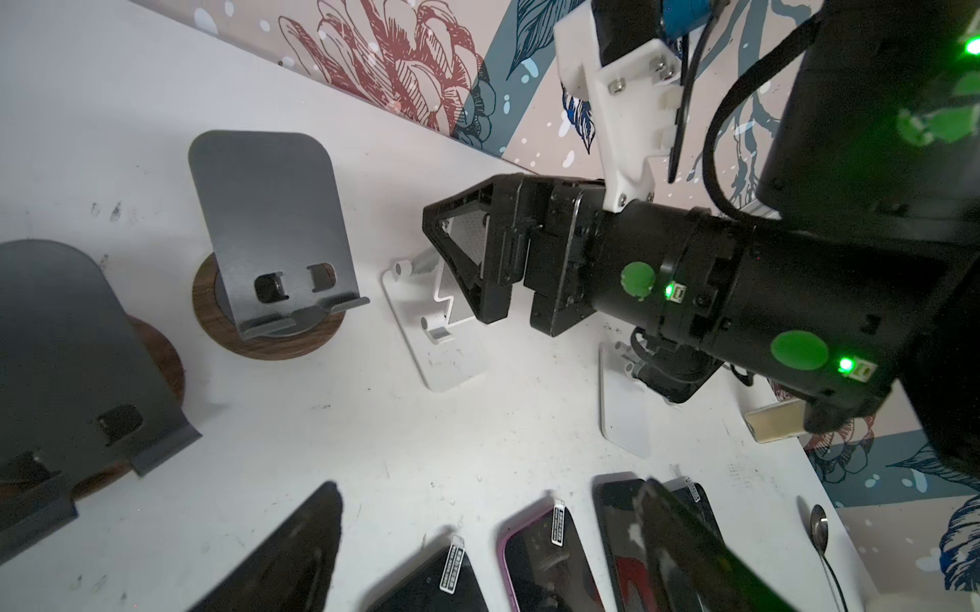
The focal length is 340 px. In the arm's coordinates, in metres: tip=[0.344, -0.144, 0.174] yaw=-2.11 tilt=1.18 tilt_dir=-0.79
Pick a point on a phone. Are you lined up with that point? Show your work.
Phone: at (549, 579)
Where the gripper would land, going straight down: (347, 537)
Error right in the image ≈ 0.142 m
Error up in the image ≈ -0.020 m
Image right, in the arm's axes = (cos(yaw), sin(yaw)) = (cos(-2.11), sin(-2.11)) = (-0.513, -0.858)
Image up, in the arm's axes = (-sin(yaw), cos(yaw)) = (0.858, -0.513)
Move = error right × image right + error up × image up = 0.142 × (-0.513, -0.858) + (-0.020) × (0.858, -0.513) = (-0.090, -0.112) m
New position = tip + move = (0.344, -0.144) + (-0.090, -0.112) = (0.254, -0.256) m
Length of the move = √((-0.090)² + (-0.112)²) = 0.144 m
Lined up (within 0.02 m)? 0.144 ≥ 0.02, so no
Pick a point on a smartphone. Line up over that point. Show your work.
Smartphone: at (423, 587)
Where the gripper would land, going straight down: (347, 537)
Error right in the image ≈ 0.047 m
Error up in the image ≈ -0.023 m
Image right, in the arm's axes = (cos(yaw), sin(yaw)) = (cos(-2.11), sin(-2.11)) = (-0.513, -0.858)
Image up, in the arm's axes = (-sin(yaw), cos(yaw)) = (0.858, -0.513)
Move = error right × image right + error up × image up = 0.047 × (-0.513, -0.858) + (-0.023) × (0.858, -0.513) = (-0.044, -0.029) m
New position = tip + move = (0.344, -0.144) + (-0.044, -0.029) = (0.300, -0.173) m
Length of the move = √((-0.044)² + (-0.029)²) = 0.053 m
Lined up already (within 0.02 m)? 0.053 ≥ 0.02, so no
